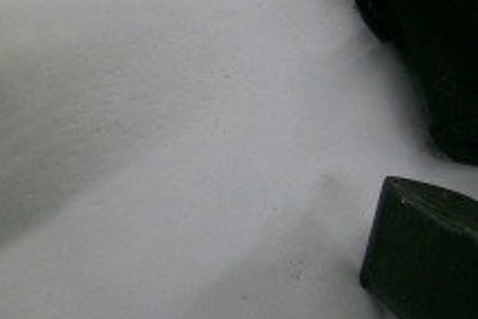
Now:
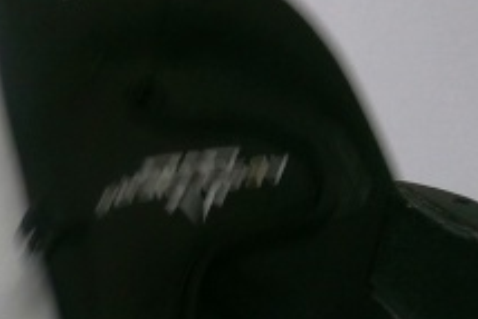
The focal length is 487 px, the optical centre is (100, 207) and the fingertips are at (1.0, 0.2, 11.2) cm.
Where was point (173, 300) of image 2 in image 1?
out of view
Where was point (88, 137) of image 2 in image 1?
out of view
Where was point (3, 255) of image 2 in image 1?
[323, 13]
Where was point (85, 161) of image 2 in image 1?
out of view
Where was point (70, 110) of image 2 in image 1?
out of view
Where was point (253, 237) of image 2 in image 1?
out of view
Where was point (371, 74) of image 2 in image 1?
out of view
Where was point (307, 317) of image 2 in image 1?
out of view
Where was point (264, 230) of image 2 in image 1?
out of view
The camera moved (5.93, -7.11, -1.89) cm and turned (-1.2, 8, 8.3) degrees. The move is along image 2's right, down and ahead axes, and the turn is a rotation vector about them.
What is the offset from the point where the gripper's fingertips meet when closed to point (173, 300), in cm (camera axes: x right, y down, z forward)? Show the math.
Same point in image 1: out of view, so can't triangulate
Depth ≈ 12.2 cm
Right of the camera = (x - centre x) * depth / focal length = (173 - 100) * 12.2 / 487 = 1.8 cm
Down from the camera = (y - centre y) * depth / focal length = (300 - 207) * 12.2 / 487 = 2.3 cm
From the fingertips = (right, down, depth) - fingertips = (1.8, 2.3, 12.2) - (1.0, 0.2, 11.2) = (0.8, 2.1, 1.0) cm
Would closing now pinch that exact spot? no
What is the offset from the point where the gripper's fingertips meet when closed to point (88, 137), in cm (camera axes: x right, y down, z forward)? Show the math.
Same point in image 1: out of view, so can't triangulate
Depth ≈ 15.0 cm
Right of the camera = (x - centre x) * depth / focal length = (88 - 100) * 15.0 / 487 = -0.4 cm
Down from the camera = (y - centre y) * depth / focal length = (137 - 207) * 15.0 / 487 = -2.2 cm
From the fingertips = (right, down, depth) - fingertips = (-0.4, -2.2, 15.0) - (1.0, 0.2, 11.2) = (-1.4, -2.4, 3.8) cm
Would closing now pinch that exact spot? no
